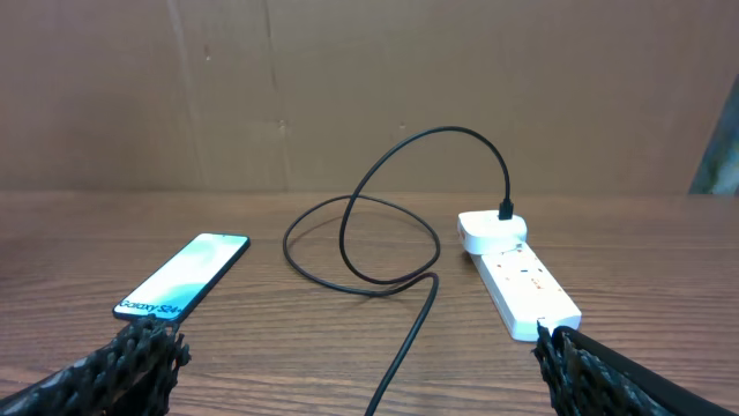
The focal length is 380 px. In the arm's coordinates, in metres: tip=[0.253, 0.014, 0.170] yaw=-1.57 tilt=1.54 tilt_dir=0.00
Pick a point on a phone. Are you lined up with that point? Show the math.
Phone: pixel (165, 298)
Going straight down, the gripper lands: below the image
Error right in the image ≈ -0.211 m
Error up in the image ≈ 0.228 m
Image right, in the arm's axes = (cos(yaw), sin(yaw)) = (cos(-1.57), sin(-1.57)) = (0.001, -1.000)
Image up, in the arm's axes = (-sin(yaw), cos(yaw)) = (1.000, 0.001)
Move = error right · image right + error up · image up = -0.211 · (0.001, -1.000) + 0.228 · (1.000, 0.001) = (0.228, 0.211) m
Target = tip + move = (0.253, 0.014) + (0.228, 0.211) = (0.481, 0.225) m
Distance to move = √(0.228² + 0.211²) = 0.311 m
Lined up (within 0.02 m)? 0.311 ≥ 0.02, so no
